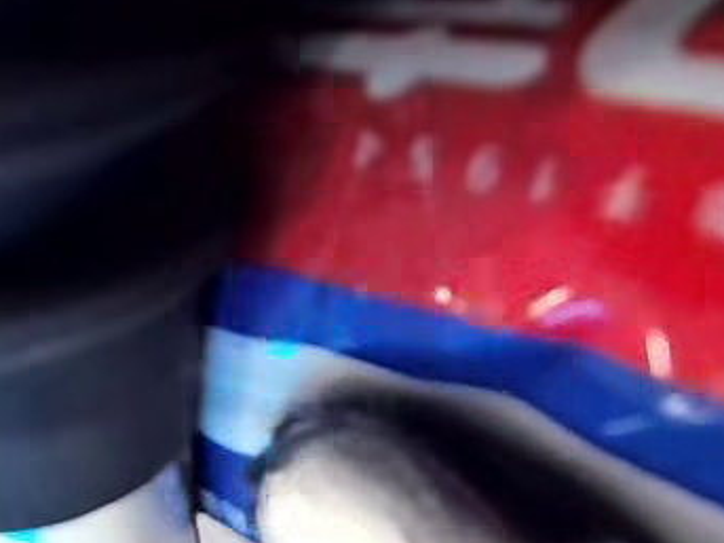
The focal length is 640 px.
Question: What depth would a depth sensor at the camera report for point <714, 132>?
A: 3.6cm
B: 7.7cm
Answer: B

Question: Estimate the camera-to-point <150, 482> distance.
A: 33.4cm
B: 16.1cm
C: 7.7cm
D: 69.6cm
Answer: C

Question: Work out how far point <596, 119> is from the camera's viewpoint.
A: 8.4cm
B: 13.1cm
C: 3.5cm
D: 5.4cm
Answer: A

